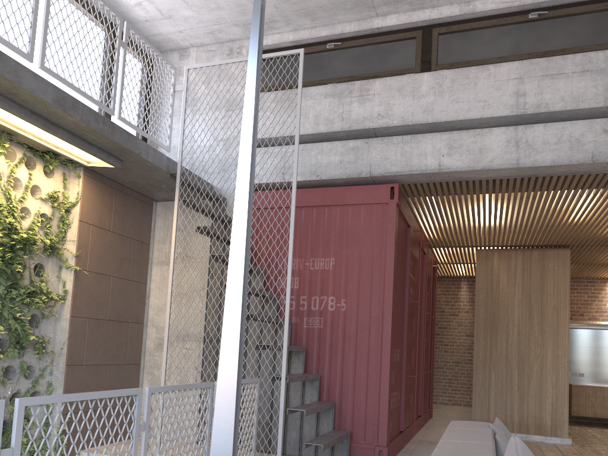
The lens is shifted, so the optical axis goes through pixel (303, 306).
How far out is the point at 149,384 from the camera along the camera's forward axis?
6496 millimetres

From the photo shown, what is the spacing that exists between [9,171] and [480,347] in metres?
7.34

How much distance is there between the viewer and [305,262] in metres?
6.09

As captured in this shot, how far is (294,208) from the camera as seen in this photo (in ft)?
16.4

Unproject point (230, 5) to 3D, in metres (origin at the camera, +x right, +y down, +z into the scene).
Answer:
(-0.83, -3.41, 5.89)

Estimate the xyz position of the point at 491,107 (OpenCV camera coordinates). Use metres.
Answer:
(1.96, -2.07, 5.43)

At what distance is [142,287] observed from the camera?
646 centimetres

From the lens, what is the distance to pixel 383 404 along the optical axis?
5.62m

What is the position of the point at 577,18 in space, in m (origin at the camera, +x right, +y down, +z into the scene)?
(2.80, -2.95, 5.33)

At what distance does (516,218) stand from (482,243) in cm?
212

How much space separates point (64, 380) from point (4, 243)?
1498 mm

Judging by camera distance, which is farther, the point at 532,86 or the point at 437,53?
the point at 437,53

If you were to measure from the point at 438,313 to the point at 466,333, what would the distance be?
0.84 m

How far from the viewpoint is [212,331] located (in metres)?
6.28

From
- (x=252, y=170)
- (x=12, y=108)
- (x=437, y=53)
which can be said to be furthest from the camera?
(x=437, y=53)

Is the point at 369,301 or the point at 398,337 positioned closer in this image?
the point at 369,301

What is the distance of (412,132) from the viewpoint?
19.3 ft

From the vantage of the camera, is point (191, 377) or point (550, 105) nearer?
point (550, 105)

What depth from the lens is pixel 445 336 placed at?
511 inches

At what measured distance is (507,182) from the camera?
20.2 ft

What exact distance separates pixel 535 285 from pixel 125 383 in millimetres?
6650

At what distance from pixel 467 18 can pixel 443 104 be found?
1020 millimetres

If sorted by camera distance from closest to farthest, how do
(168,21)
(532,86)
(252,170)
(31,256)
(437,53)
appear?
(252,170) → (31,256) → (532,86) → (437,53) → (168,21)
